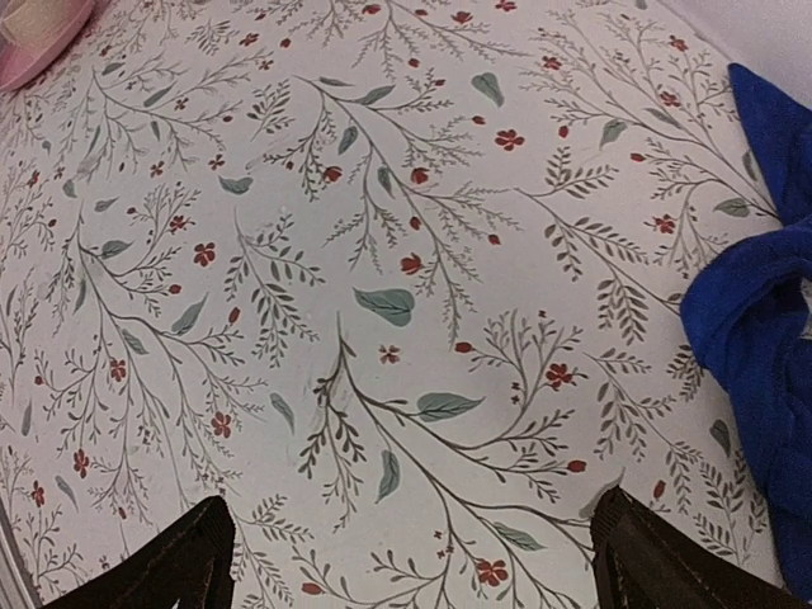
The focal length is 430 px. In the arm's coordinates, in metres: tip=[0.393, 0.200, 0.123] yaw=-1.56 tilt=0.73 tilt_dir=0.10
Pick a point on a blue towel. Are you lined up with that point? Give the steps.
Blue towel: at (745, 311)
Spot straight below the gripper: (431, 473)
Offset right in the picture ~ 0.166 m
Offset up in the picture ~ 0.066 m
Picture right, in the arm's axes = (cos(yaw), sin(yaw)) = (cos(-1.56), sin(-1.56)) = (0.011, -1.000)
Picture up, in the arm's axes = (-sin(yaw), cos(yaw)) = (1.000, 0.011)
Move = offset right * picture right + offset up * picture up = 0.166 * (0.011, -1.000) + 0.066 * (1.000, 0.011) = (0.068, -0.165) m
New position = tip + move = (0.393, 0.200) + (0.068, -0.165) = (0.461, 0.035) m
Length of the move = sqrt(0.068**2 + (-0.165)**2) = 0.178 m
Lined up (within 0.02 m)? 0.178 >= 0.02, so no
